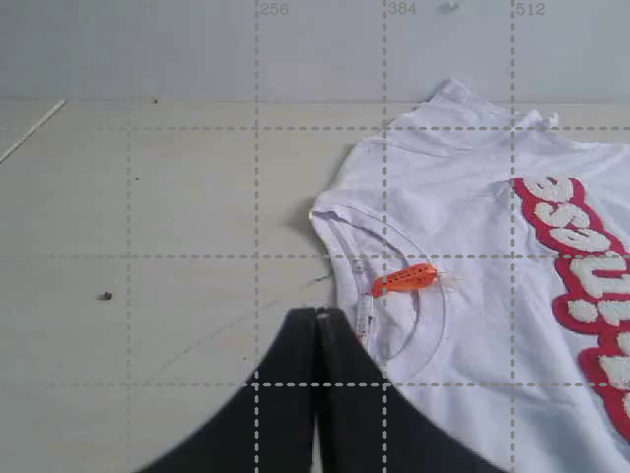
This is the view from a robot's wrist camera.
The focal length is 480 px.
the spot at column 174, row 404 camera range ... 11.7in
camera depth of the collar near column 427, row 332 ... 13.2in
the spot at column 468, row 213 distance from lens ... 17.8in
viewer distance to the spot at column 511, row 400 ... 11.6in
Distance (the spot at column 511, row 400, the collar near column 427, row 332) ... 2.6in
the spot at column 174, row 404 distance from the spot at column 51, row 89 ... 21.8in
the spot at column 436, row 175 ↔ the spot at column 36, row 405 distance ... 15.6in
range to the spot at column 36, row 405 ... 11.7in
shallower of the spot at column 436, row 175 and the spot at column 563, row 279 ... the spot at column 563, row 279
